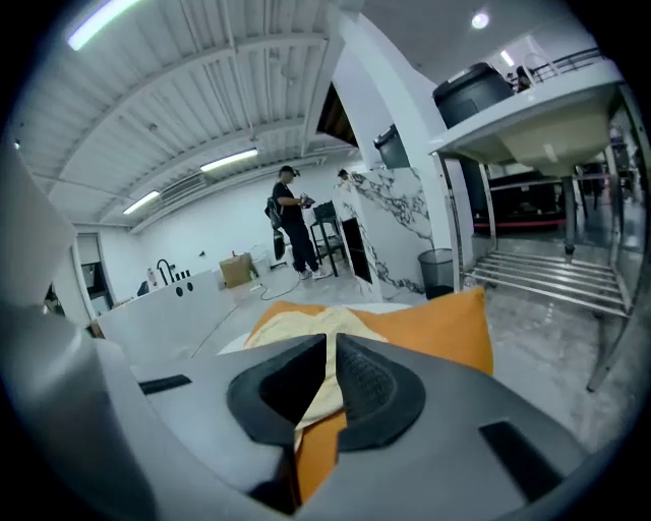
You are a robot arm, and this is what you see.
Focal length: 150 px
Operator: Looking at this photo, what's the depth of point (337, 160)? Use m.
Robot: 4.11 m
Operator: Tell me the distance between the camera and point (242, 187). Use m.
Robot: 3.58 m
Operator: Estimate the distance between the camera and point (265, 320). Use m.
Robot: 0.39 m
Operator: What distance separates point (289, 270) from the camera? Use m.
Robot: 3.13 m
Operator: Estimate the distance between the camera and point (216, 213). Use m.
Robot: 3.49 m
Operator: How far does point (311, 150) lie from the point of view of this shot? Use m.
Robot: 3.34 m
Operator: What distance separates point (236, 199) from the camera? Use m.
Robot: 3.59 m
Operator: How much distance lies between point (242, 187) and point (236, 199), point to point? Use m.
Robot: 0.37 m
